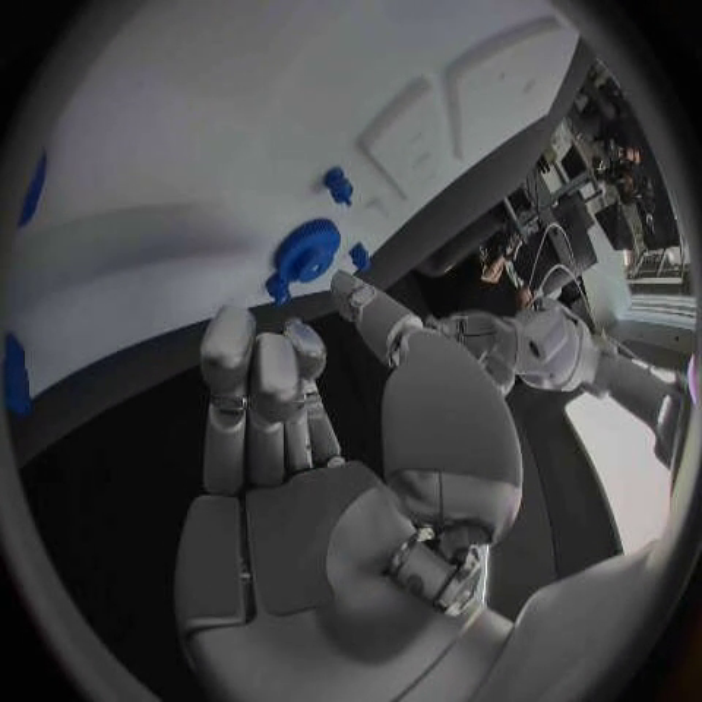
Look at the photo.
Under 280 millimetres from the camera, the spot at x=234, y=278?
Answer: yes
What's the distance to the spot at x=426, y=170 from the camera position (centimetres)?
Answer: 13.7 centimetres from the camera.
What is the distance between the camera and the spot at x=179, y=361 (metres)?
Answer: The camera is 0.183 metres from the spot at x=179, y=361.
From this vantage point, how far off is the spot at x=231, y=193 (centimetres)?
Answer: It's roughly 7.5 centimetres from the lens.
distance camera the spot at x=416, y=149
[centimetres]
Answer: Maybe 10.6 centimetres.
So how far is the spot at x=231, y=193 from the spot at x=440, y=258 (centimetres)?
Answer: Around 141.8 centimetres.
